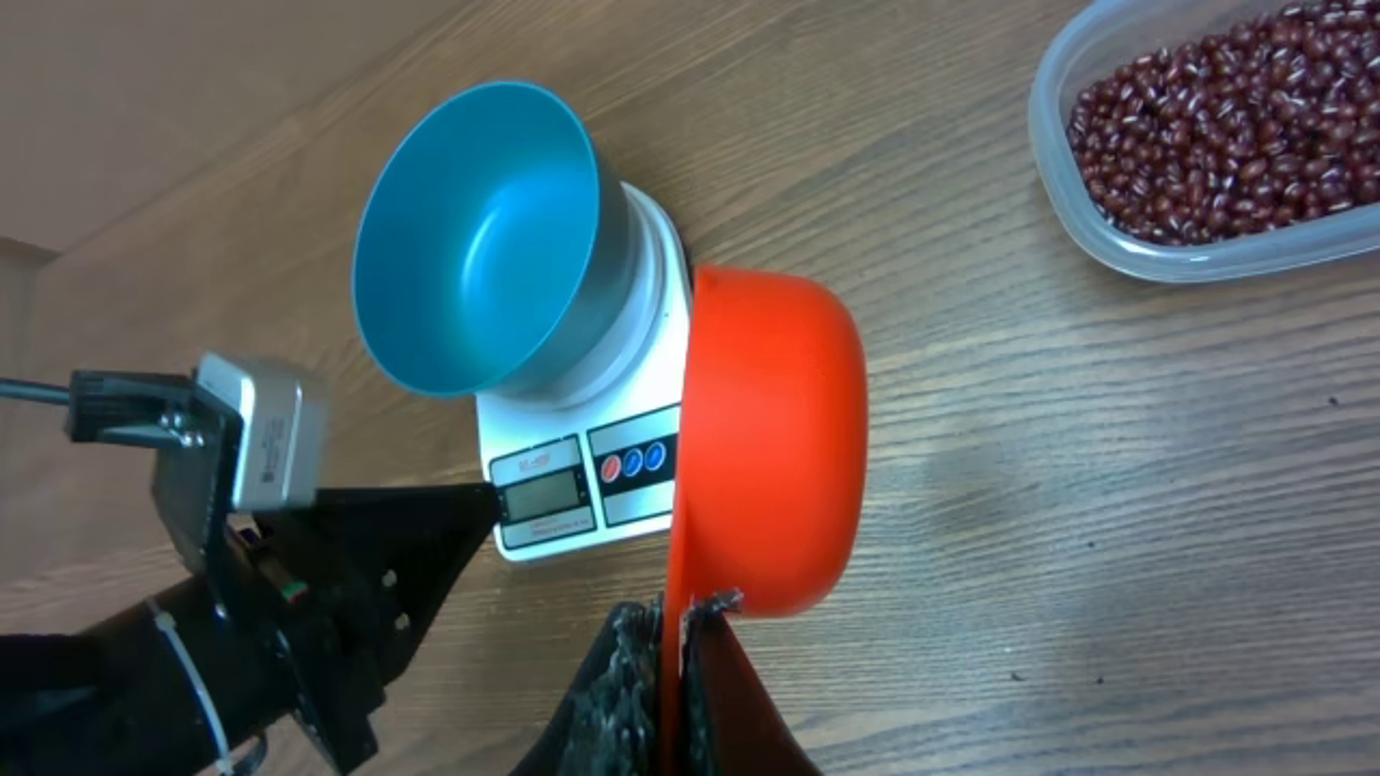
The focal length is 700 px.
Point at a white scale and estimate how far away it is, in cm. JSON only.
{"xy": [576, 438], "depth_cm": 39.9}
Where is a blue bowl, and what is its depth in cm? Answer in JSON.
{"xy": [490, 248], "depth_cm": 42.7}
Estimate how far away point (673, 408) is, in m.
0.374
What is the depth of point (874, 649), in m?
0.326
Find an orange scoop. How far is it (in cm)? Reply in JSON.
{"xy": [773, 406], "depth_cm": 9.8}
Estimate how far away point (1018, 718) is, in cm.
29.4
